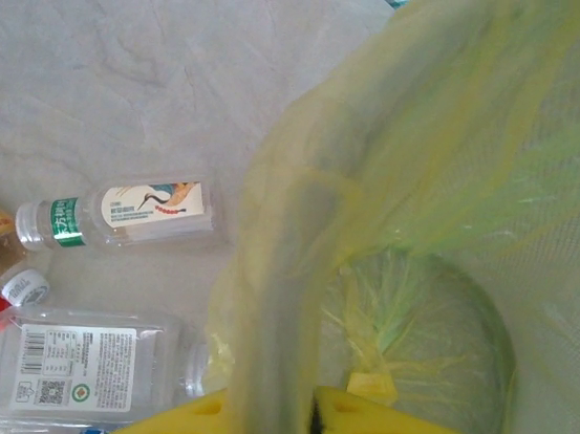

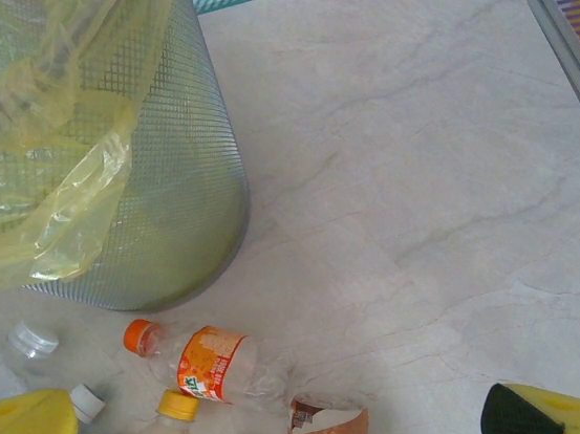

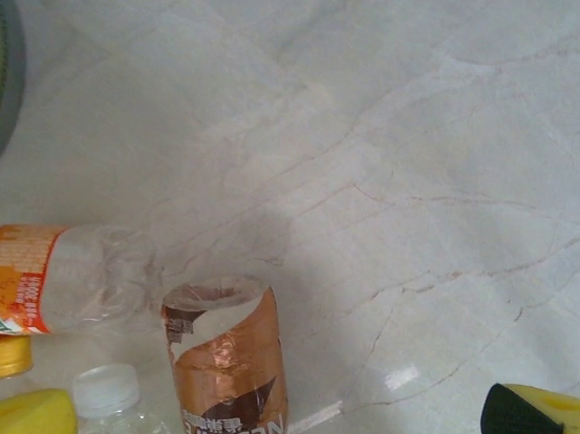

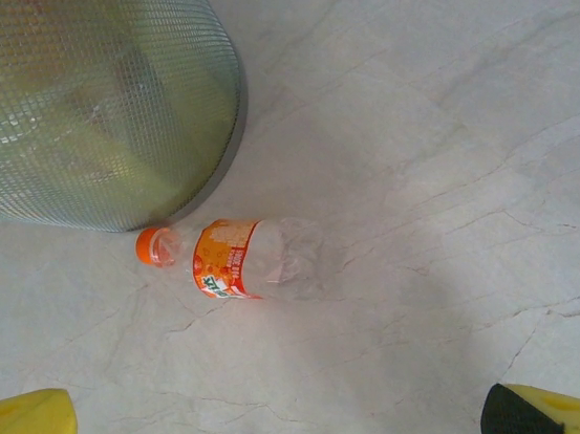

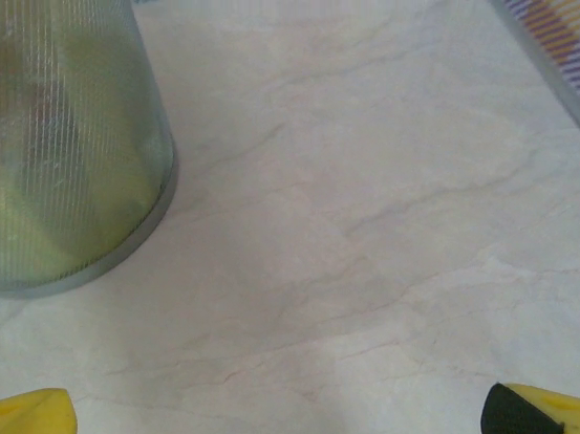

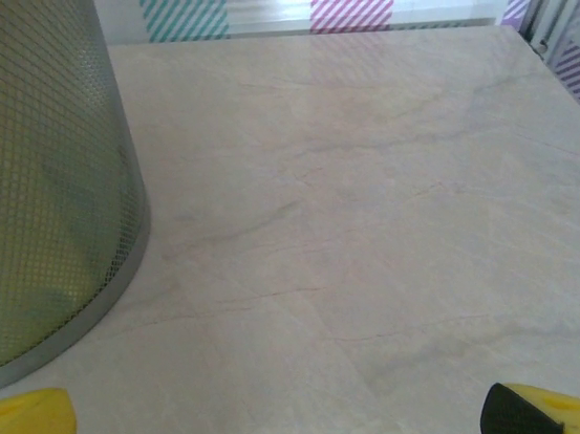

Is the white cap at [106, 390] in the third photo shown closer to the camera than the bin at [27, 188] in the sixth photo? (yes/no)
no
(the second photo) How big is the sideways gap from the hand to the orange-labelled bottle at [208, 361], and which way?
left 5.1 centimetres
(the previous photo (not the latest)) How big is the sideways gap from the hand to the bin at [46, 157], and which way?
left 12.1 centimetres
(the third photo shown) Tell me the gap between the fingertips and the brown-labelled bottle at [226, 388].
approximately 10.2 centimetres
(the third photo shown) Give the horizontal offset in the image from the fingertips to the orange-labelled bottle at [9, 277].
left 12.3 centimetres
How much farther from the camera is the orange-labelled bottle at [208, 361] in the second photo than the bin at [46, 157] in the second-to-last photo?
9.8 centimetres
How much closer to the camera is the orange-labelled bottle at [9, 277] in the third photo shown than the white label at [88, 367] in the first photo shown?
10.9 centimetres
